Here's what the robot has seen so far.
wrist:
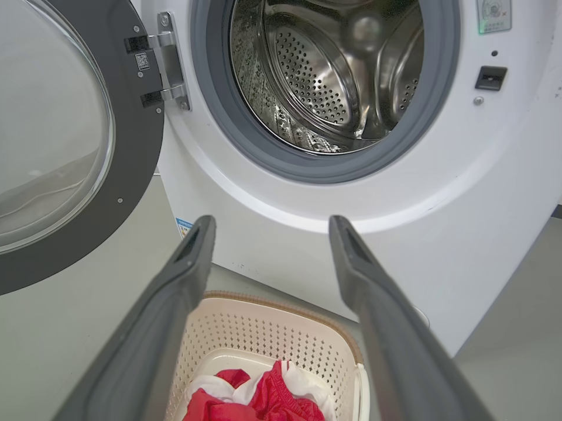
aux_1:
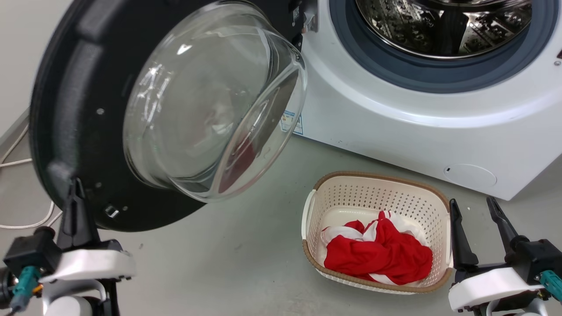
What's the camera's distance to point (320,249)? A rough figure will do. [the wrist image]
approximately 50 cm
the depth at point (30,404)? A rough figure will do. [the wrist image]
approximately 48 cm
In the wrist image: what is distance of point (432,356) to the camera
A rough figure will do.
approximately 6 cm
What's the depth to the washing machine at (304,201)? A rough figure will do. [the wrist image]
approximately 47 cm
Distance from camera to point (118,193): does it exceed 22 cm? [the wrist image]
yes
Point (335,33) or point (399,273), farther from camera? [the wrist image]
point (335,33)
